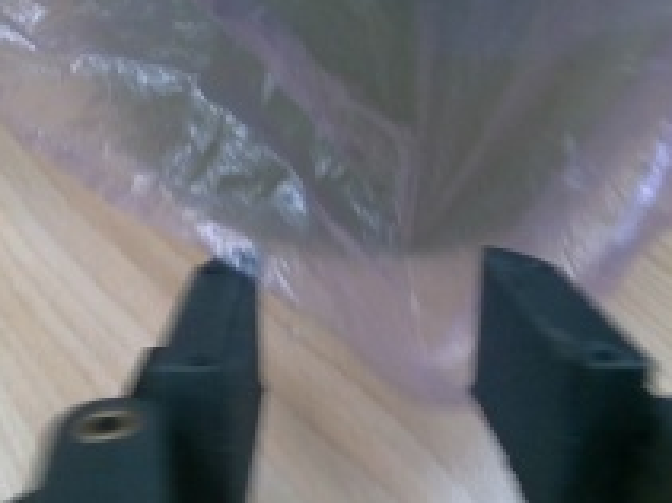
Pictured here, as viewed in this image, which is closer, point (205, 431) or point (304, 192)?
point (205, 431)

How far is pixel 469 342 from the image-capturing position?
171mm

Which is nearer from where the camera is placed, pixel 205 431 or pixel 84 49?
pixel 205 431

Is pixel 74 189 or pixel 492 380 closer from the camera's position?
pixel 492 380

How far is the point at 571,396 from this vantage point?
0.247 ft

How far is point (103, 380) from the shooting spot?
0.506 feet

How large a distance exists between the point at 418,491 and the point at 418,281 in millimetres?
54

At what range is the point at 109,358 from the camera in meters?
0.16

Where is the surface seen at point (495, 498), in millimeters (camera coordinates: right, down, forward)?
(34, 53, 148)

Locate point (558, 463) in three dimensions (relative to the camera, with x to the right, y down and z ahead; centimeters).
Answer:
(2.5, 2.4, 7.8)

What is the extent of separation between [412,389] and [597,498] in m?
0.08

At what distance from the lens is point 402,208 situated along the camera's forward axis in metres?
0.18

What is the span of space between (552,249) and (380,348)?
0.196 ft

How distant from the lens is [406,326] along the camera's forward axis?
172 millimetres

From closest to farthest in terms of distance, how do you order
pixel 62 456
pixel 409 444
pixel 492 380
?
pixel 62 456 < pixel 492 380 < pixel 409 444

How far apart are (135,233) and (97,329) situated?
3.0cm

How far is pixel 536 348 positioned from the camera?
83mm

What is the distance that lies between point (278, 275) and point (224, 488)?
10.3 centimetres

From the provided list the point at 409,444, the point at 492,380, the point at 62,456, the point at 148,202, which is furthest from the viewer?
the point at 148,202

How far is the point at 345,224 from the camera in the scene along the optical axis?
18.3 cm

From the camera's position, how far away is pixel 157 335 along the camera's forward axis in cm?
16.3

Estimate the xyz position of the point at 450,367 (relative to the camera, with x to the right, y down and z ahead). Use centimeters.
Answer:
(2.7, 2.8, 16.7)

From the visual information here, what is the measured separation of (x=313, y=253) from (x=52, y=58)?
0.10 m
